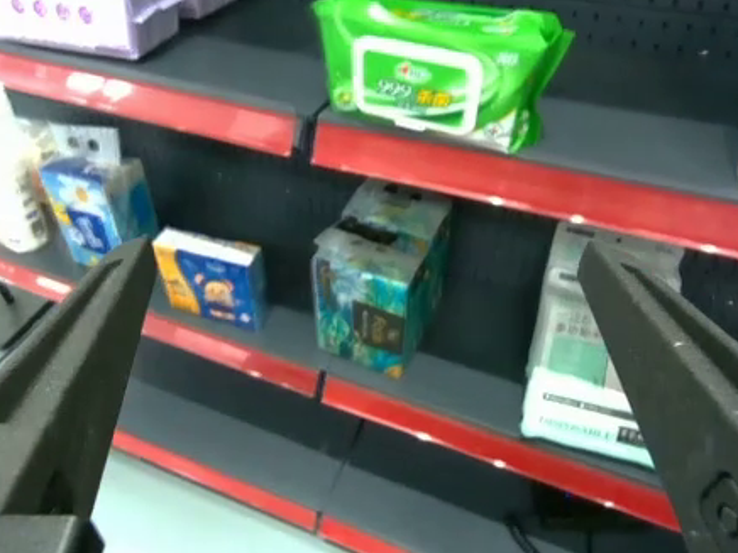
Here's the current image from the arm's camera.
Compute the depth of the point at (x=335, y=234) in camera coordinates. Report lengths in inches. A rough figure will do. roughly 27 inches
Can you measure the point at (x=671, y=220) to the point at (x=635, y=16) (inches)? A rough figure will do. roughly 12 inches
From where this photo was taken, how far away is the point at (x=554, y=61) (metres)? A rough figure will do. roughly 0.45 metres
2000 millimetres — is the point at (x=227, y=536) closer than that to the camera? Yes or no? yes
